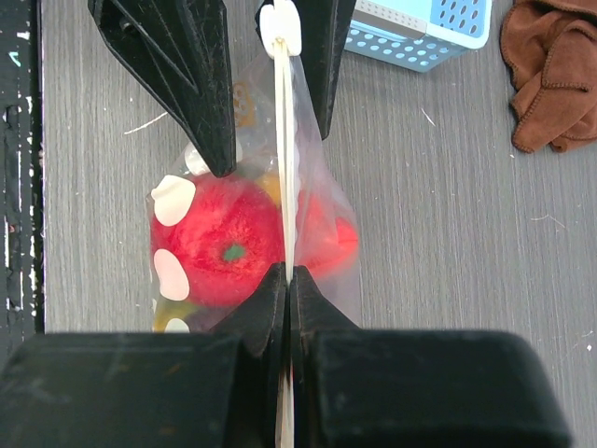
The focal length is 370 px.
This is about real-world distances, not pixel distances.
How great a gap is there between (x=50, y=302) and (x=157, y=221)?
0.593 ft

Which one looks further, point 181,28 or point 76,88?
point 76,88

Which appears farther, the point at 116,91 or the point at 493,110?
the point at 493,110

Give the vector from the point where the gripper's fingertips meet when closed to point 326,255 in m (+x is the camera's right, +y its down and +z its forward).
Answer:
(0.023, -0.001, 0.077)

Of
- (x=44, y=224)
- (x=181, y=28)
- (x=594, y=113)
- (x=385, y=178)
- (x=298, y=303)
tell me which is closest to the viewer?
(x=298, y=303)

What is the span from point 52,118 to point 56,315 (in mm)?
163

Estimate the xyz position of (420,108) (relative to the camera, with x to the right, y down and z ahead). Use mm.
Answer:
(140, -132, 404)

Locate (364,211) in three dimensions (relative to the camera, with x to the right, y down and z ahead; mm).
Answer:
(73, -17, 378)

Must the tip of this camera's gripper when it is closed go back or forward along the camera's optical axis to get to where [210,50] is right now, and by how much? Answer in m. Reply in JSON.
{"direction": "back", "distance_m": 0.021}

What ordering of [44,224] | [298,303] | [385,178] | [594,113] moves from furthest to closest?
1. [594,113]
2. [385,178]
3. [44,224]
4. [298,303]

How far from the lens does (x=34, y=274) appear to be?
0.956 ft

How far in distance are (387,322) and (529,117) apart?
0.294m

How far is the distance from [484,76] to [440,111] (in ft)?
0.266

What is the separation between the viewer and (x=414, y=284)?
1.280ft

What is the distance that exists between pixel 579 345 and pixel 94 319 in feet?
1.799

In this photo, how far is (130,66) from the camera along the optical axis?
153 mm

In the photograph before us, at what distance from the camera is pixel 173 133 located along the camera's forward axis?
12.90 inches

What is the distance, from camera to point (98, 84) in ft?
1.024

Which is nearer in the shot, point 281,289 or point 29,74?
point 281,289

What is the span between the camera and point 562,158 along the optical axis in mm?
460

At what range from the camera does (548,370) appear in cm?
43.7

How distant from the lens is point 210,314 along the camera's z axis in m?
0.183

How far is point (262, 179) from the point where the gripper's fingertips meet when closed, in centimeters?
5.3

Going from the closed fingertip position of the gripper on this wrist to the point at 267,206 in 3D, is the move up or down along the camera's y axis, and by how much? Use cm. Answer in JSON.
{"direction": "up", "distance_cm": 2.8}

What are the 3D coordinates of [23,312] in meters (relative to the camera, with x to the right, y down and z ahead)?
(-0.214, 0.067, 0.288)

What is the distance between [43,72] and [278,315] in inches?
12.90

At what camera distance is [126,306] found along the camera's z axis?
0.310 metres
